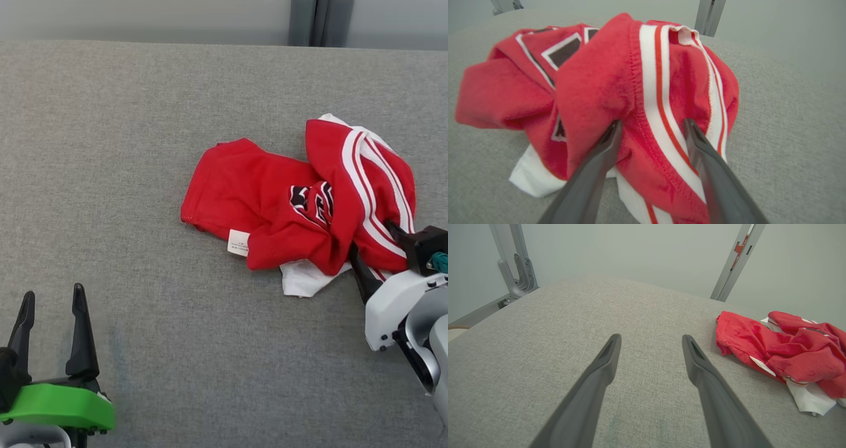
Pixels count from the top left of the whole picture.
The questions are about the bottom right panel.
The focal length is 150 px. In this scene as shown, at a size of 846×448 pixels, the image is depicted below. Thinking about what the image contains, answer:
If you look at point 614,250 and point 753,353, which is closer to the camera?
point 753,353

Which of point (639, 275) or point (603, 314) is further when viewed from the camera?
point (639, 275)

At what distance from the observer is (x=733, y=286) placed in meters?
0.676

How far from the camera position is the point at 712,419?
6.1 centimetres

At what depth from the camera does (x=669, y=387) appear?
0.184m

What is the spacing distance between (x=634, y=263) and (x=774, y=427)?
71.4cm

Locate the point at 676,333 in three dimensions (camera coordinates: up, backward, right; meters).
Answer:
(-0.005, -0.260, 0.050)

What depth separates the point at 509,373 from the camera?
0.171m

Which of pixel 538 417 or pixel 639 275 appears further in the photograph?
pixel 639 275

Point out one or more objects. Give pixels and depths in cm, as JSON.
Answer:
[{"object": "garment", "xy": [790, 348], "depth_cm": 20.1}]

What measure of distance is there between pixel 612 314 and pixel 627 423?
0.185m

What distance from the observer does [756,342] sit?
0.233 metres

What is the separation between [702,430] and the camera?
156 mm

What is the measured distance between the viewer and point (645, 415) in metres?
0.159

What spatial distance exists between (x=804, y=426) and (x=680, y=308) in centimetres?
26.1

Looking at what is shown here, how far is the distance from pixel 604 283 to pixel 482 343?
0.262 meters

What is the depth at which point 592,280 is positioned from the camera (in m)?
0.396

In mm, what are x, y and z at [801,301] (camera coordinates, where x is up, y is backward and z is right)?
(130, -649, 696)
